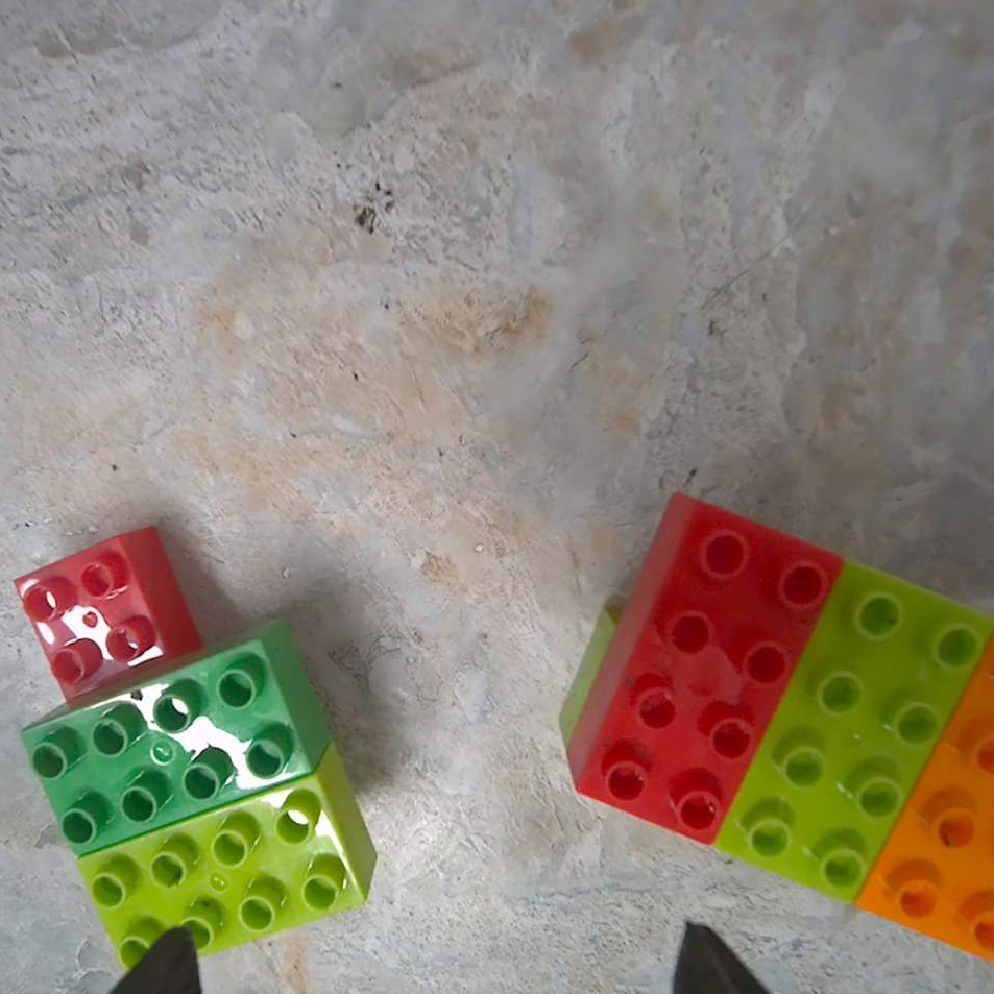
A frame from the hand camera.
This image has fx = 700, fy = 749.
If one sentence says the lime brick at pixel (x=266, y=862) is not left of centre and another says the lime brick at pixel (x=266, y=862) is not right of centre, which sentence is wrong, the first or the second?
the first
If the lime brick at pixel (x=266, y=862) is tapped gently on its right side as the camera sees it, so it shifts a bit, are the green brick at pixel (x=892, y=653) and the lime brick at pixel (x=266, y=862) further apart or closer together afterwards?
further apart
